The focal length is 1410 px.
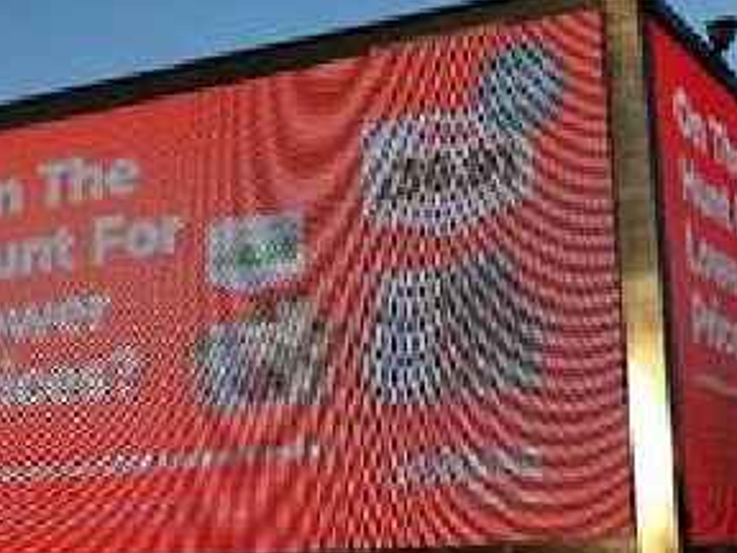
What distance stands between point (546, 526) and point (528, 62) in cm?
231

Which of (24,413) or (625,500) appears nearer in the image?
(625,500)

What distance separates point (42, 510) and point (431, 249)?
2773 millimetres

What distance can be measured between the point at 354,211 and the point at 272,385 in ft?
3.32

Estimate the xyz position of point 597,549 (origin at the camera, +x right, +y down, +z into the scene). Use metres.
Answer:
(1.07, 1.27, 6.50)

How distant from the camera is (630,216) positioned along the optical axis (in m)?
6.67

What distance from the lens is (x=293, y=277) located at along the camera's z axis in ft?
24.5

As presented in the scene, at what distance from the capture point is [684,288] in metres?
6.90

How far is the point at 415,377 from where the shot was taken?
23.0 feet

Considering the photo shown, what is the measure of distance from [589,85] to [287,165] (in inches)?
68.0

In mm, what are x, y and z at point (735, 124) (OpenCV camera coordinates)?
(2147, -891, 8152)

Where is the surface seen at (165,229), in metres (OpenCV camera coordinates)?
(-1.14, -0.27, 7.97)

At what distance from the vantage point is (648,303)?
258 inches

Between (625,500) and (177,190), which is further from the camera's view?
(177,190)

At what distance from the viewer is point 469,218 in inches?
278

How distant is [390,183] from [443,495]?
1.63m

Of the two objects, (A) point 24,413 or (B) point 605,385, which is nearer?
(B) point 605,385

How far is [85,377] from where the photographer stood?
26.4 feet

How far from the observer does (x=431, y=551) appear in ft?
22.5

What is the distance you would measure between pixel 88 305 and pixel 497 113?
8.74 ft

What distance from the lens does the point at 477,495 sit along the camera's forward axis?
6.81 metres
